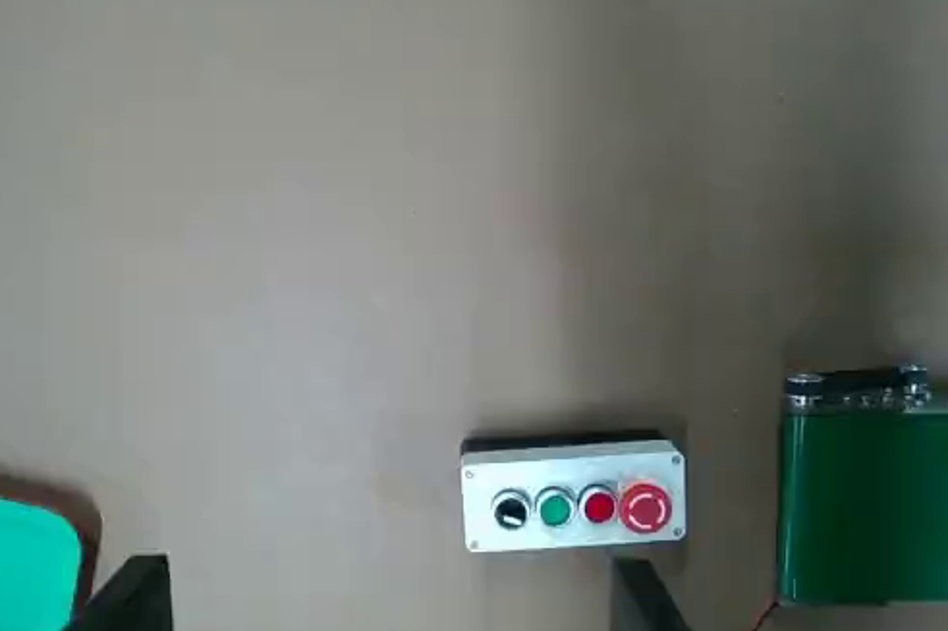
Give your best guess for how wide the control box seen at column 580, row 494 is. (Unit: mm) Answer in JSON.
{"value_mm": 77}
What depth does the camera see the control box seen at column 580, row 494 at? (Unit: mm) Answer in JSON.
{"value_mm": 570}
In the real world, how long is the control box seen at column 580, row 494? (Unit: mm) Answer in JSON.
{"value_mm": 169}
